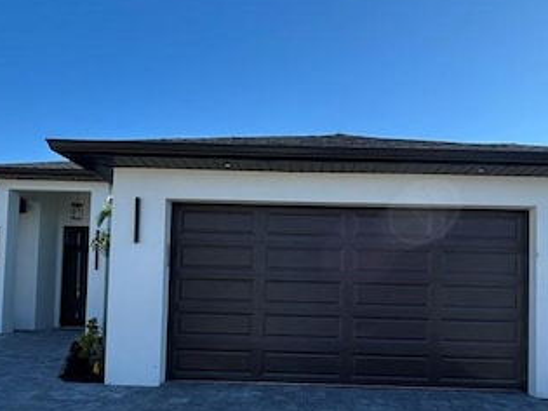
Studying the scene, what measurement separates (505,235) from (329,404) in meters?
3.55

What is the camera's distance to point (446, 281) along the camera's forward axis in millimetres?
6593

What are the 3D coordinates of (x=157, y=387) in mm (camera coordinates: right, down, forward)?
(-1610, 2565, 6432)

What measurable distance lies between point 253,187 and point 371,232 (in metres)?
1.84

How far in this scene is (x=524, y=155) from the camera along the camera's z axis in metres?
5.97

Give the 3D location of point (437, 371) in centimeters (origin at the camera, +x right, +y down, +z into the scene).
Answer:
(236, 240, 635)

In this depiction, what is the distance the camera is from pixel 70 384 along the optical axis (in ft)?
21.9

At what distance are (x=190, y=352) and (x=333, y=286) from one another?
2308 millimetres

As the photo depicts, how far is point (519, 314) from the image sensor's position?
638 centimetres

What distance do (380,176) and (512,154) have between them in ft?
5.67

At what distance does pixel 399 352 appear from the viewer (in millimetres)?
6473

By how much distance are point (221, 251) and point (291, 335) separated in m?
1.60

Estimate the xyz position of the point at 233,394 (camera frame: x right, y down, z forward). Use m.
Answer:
(-0.52, 2.52, 6.02)

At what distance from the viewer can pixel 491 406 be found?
5465 mm

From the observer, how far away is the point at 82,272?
14.5m

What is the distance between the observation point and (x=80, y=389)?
6.35 metres

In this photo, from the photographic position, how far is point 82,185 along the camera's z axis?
12.5 m
